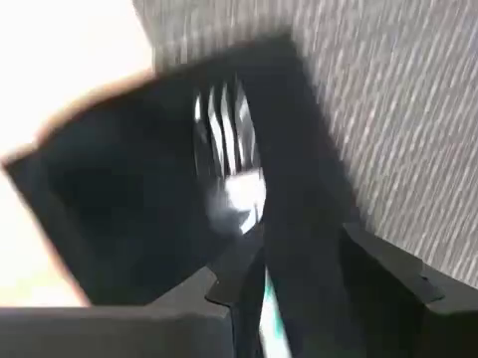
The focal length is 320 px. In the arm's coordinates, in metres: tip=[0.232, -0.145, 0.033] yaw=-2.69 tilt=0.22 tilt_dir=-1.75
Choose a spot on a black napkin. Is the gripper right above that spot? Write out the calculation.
Black napkin: pixel (122, 208)
Going straight down, the gripper lands at: (286, 212)
Gap right in the picture ~ -0.067 m
Gap up in the picture ~ 0.006 m
Picture right, in the arm's axes = (cos(yaw), sin(yaw)) = (cos(-2.69), sin(-2.69)) = (-0.900, -0.436)
Picture up, in the arm's axes = (-sin(yaw), cos(yaw)) = (0.436, -0.900)
Move = gap right * picture right + gap up * picture up = -0.067 * (-0.900, -0.436) + 0.006 * (0.436, -0.900) = (0.063, 0.024) m
Target = tip + move = (0.232, -0.145) + (0.063, 0.024) = (0.295, -0.121) m
Distance to move = sqrt(0.063**2 + 0.024**2) = 0.067 m
Lined up (within 0.02 m)? 0.067 >= 0.02, so no
